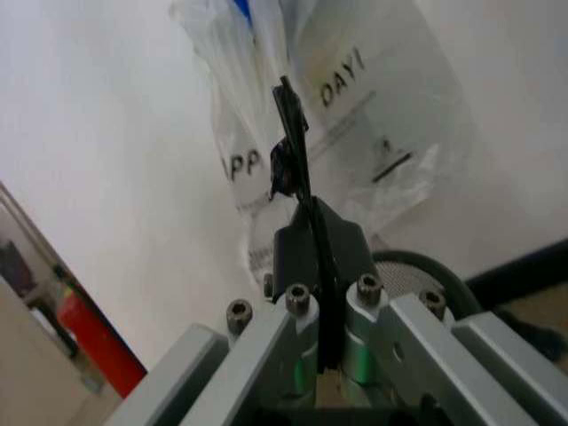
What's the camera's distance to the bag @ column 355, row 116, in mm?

approx. 414 millimeters

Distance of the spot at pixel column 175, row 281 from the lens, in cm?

approx. 67 centimeters

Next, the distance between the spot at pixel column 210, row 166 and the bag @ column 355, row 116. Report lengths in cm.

approx. 26 centimeters

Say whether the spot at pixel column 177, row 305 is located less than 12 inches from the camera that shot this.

no

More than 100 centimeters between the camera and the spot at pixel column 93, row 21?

no

